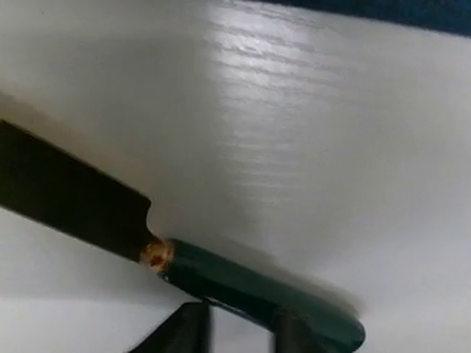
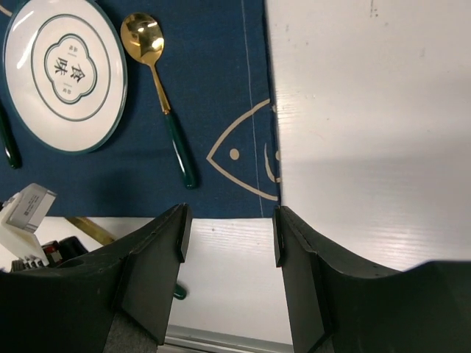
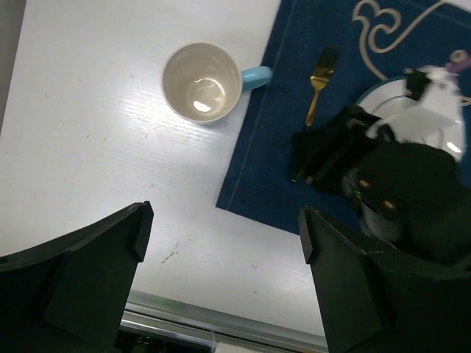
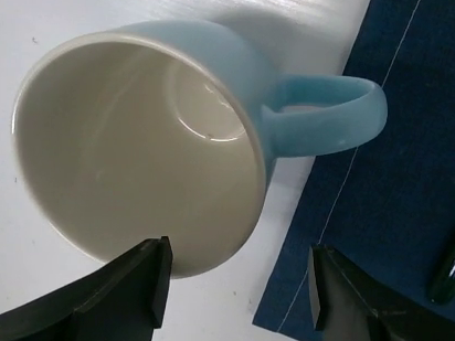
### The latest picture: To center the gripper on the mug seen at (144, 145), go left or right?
left

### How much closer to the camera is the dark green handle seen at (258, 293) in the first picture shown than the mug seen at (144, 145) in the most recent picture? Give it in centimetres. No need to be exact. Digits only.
5

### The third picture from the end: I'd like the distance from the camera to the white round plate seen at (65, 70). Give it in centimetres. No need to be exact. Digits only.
34

